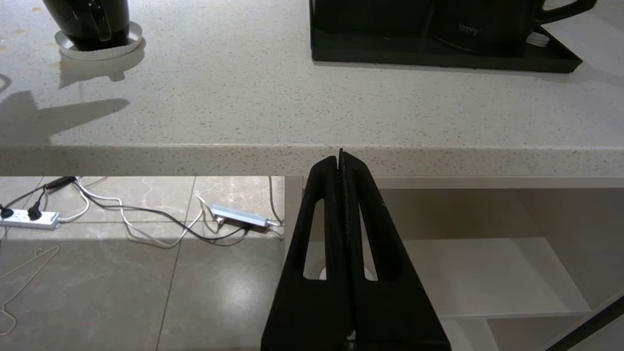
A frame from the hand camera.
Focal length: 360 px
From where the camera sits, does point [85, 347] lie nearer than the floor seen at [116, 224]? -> yep
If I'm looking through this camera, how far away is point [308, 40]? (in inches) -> 18.2
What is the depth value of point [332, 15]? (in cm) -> 48.4
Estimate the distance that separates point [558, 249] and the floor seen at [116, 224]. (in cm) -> 133.2
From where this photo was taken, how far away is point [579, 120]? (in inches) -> 13.6
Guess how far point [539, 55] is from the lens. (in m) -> 0.428
